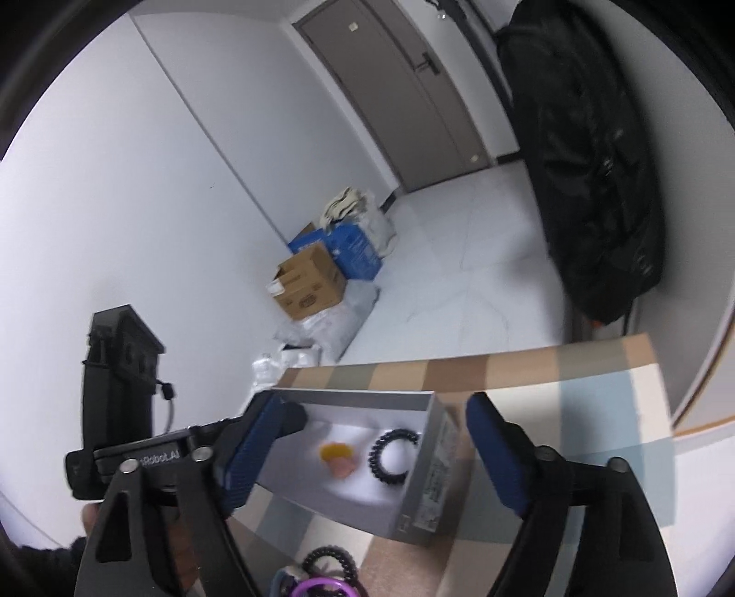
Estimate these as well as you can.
what is distance of the spot at column 373, row 503 to the camera
A rough figure will do.
The depth is 0.19 metres.
Is the spot at column 508, row 217 less than 0.5 metres away from where the picture was taken? (Y/N)
N
Give me the direct distance from the spot at column 479, row 442 to the spot at column 365, row 329. A rough figure will do.
roughly 1.06 metres
How far does the spot at column 253, row 335 lie from the point of view of this shot? A rough figure will do.
It's roughly 1.13 metres from the lens.
